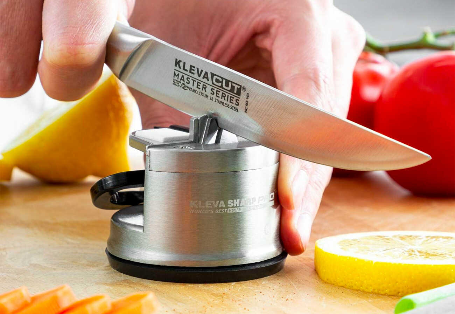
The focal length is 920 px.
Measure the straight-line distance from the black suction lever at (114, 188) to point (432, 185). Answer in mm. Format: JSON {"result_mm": 221}
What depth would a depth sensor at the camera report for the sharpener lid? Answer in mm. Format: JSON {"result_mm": 338}
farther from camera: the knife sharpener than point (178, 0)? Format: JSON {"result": false}
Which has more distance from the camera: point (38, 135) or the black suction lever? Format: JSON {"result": "point (38, 135)"}
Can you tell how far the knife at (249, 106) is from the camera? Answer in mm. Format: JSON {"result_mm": 341}
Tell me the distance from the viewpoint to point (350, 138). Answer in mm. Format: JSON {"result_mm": 327}
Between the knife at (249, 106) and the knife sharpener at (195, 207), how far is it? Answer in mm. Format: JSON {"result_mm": 42}
